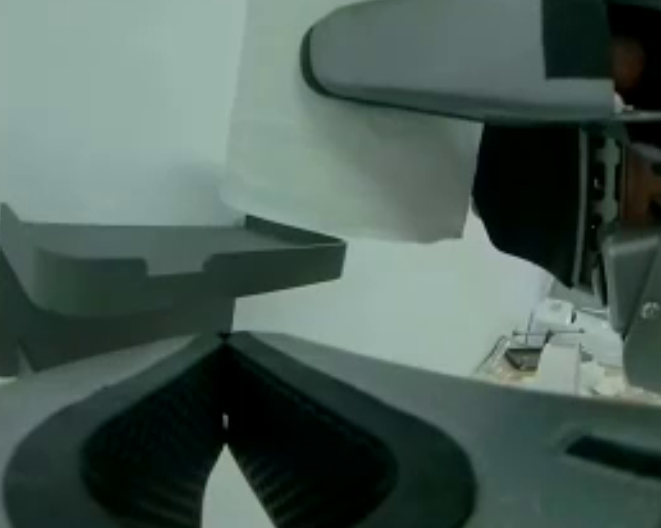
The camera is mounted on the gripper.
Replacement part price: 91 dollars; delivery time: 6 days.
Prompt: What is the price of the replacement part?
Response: 91 dollars

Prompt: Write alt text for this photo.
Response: A wrist-camera view of a white paper-like sheet or roll hanging beside grey plastic parts against a pale wall.

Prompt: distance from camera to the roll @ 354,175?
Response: Roughly 114 mm.

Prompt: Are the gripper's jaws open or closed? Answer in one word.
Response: Closed

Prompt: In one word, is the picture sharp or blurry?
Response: Blurry

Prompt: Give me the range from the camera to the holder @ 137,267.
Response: 119 mm, roughly.

